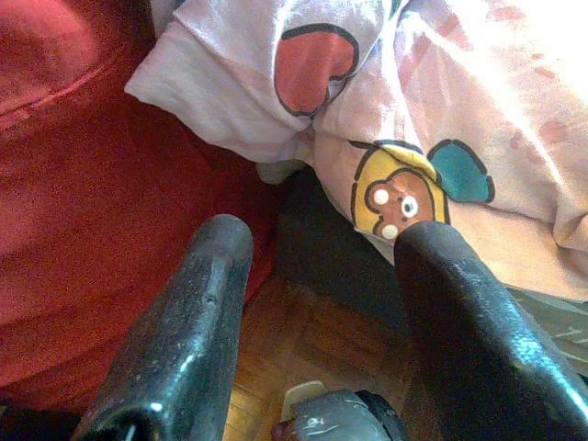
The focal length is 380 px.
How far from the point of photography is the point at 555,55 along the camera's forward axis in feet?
0.74

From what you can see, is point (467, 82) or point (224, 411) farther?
point (467, 82)

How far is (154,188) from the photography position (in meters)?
0.33

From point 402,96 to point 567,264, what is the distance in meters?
0.15

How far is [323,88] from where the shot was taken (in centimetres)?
24.3

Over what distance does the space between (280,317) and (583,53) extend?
493 millimetres

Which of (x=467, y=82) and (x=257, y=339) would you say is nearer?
(x=467, y=82)

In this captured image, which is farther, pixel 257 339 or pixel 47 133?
pixel 257 339

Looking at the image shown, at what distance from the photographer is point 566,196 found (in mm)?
220

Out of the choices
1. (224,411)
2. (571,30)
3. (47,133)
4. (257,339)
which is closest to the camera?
(224,411)

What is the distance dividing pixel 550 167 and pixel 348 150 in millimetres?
122

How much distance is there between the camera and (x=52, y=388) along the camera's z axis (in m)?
0.33

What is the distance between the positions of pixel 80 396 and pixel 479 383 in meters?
0.41

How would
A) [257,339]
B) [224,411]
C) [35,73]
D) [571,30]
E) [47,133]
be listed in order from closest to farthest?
[224,411]
[35,73]
[47,133]
[571,30]
[257,339]

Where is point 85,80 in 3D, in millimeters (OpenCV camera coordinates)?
(-112, -75, 200)

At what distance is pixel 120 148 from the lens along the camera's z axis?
27.1 centimetres

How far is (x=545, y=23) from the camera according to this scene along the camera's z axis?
9.16 inches

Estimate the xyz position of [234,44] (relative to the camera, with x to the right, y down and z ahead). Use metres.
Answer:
(-0.032, -0.096, 0.203)

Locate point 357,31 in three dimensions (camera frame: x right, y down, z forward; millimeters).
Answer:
(39, -113, 223)

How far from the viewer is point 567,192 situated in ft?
0.72

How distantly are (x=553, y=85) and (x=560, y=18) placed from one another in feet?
0.17

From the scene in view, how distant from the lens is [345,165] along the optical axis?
0.826 feet

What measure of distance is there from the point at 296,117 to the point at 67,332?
0.25 m
